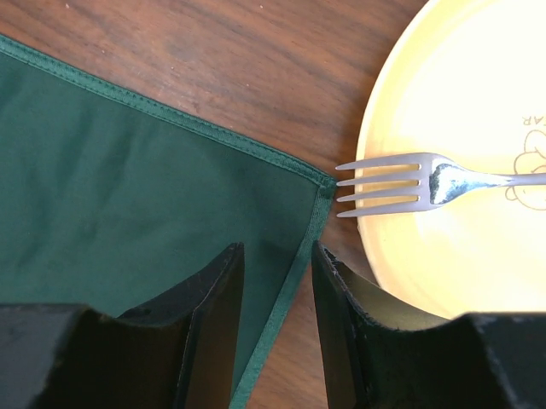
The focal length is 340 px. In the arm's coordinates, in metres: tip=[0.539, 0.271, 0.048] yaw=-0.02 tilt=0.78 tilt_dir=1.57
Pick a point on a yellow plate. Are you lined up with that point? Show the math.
Yellow plate: at (461, 102)
Going straight down, the gripper lands at: (277, 239)
Error right in the picture ≈ 0.086 m
Error up in the picture ≈ 0.067 m
Picture right, in the arm's axes = (cos(yaw), sin(yaw)) = (cos(-0.02), sin(-0.02)) = (1.000, -0.020)
Picture up, in the arm's axes = (-sin(yaw), cos(yaw)) = (0.020, 1.000)
Move = error right × picture right + error up × picture up = 0.086 × (1.000, -0.020) + 0.067 × (0.020, 1.000) = (0.087, 0.065) m
New position = tip + move = (0.539, 0.271) + (0.087, 0.065) = (0.626, 0.336) m
Distance to move = √(0.087² + 0.065²) = 0.109 m
Lined up (within 0.02 m)? 0.109 ≥ 0.02, so no
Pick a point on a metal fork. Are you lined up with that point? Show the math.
Metal fork: at (438, 182)
Going straight down, the gripper lands at: (277, 239)
Error right in the picture ≈ 0.072 m
Error up in the picture ≈ 0.030 m
Picture right, in the arm's axes = (cos(yaw), sin(yaw)) = (cos(-0.02), sin(-0.02)) = (1.000, -0.020)
Picture up, in the arm's axes = (-sin(yaw), cos(yaw)) = (0.020, 1.000)
Move = error right × picture right + error up × picture up = 0.072 × (1.000, -0.020) + 0.030 × (0.020, 1.000) = (0.073, 0.029) m
New position = tip + move = (0.539, 0.271) + (0.073, 0.029) = (0.612, 0.300) m
Distance to move = √(0.073² + 0.029²) = 0.079 m
Lined up (within 0.02 m)? 0.079 ≥ 0.02, so no
